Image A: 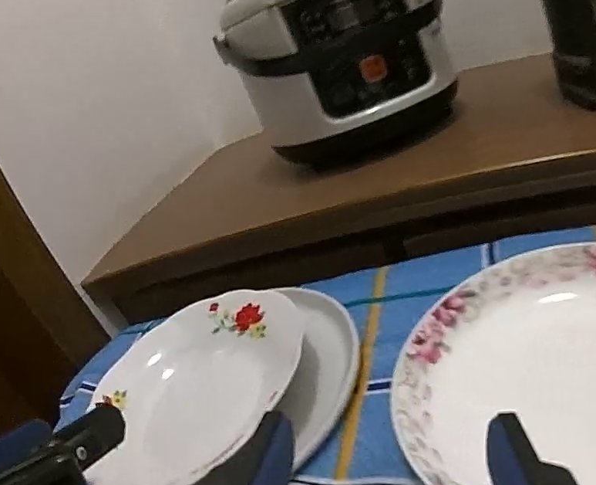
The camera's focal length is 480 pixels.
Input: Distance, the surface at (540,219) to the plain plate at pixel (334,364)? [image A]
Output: 189 mm
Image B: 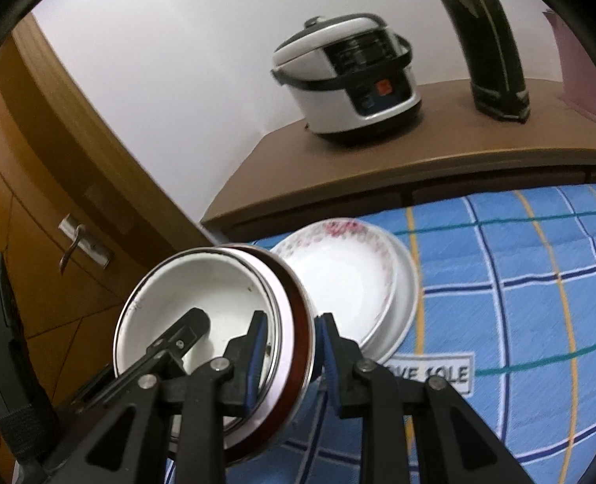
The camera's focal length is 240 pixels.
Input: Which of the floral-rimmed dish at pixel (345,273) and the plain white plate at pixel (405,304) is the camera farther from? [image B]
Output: the floral-rimmed dish
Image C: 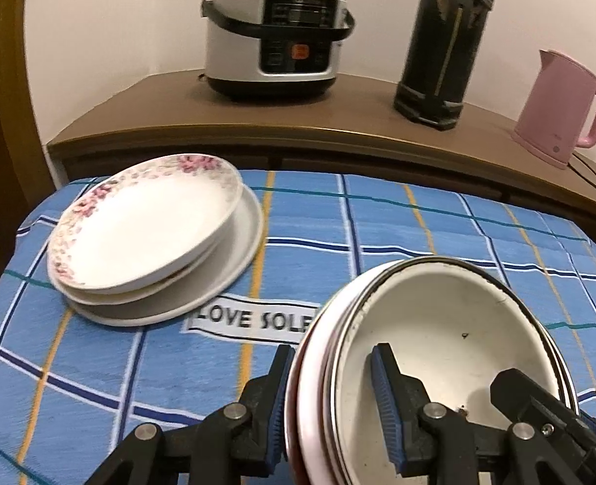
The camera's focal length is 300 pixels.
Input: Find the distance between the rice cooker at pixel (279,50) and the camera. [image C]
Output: 336 mm
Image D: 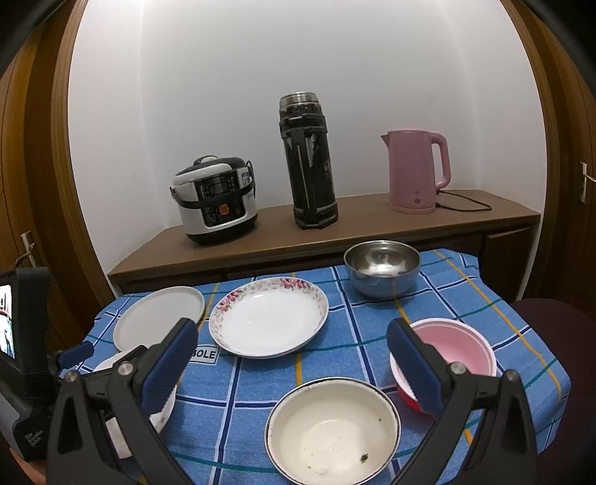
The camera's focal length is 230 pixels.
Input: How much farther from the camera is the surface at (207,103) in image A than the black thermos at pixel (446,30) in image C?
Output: 516 mm
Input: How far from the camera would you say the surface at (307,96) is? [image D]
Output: 436 mm
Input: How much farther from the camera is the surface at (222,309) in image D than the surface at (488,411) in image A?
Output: 145 mm
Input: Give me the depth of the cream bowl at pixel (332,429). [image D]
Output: 164 mm
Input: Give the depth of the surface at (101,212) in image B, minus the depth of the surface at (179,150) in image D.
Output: -367 mm
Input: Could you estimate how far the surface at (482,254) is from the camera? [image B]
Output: 187 mm
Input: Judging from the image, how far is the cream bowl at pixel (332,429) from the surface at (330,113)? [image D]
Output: 856 mm
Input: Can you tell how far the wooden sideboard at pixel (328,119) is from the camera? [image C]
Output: 370 mm
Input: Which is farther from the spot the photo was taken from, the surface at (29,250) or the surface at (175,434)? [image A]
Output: the surface at (29,250)
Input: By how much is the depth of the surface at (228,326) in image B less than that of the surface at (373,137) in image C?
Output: 198 mm
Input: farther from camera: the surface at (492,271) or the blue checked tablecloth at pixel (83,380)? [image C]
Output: the surface at (492,271)
